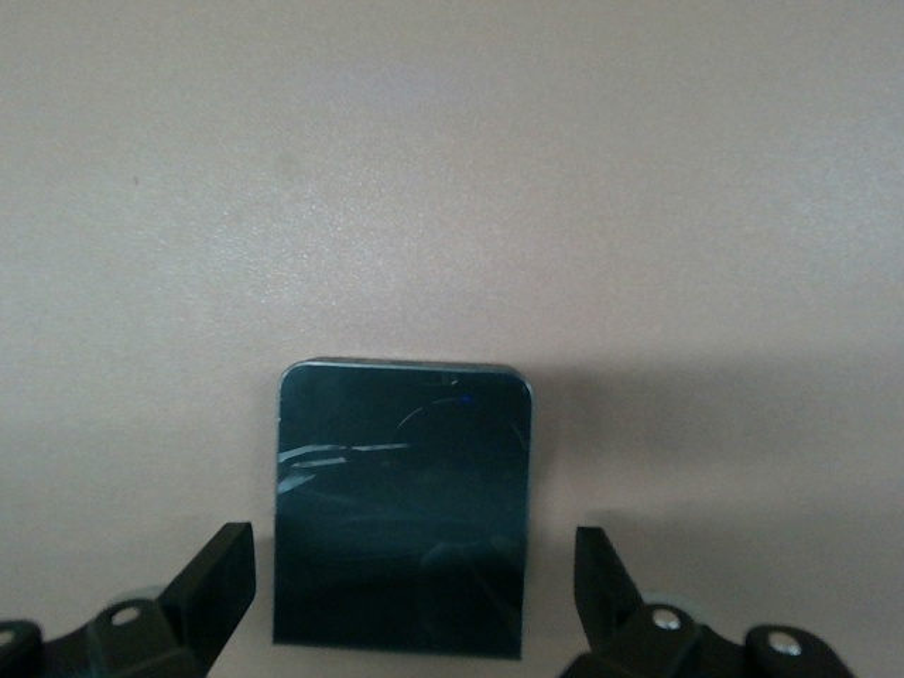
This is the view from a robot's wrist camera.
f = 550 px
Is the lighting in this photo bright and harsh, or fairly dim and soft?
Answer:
Fairly dim and soft
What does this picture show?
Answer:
A dark, glossy, flat object with two rounded corners lies on a plain beige surface between two black gripper fingers.
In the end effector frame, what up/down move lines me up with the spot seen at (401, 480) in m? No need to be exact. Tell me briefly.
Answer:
About 0.02 m up.
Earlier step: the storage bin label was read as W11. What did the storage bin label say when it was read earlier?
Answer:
The storage bin label said W11.
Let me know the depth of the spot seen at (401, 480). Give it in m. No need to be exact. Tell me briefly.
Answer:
Around 0.16 m.
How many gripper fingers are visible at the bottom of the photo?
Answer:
Two
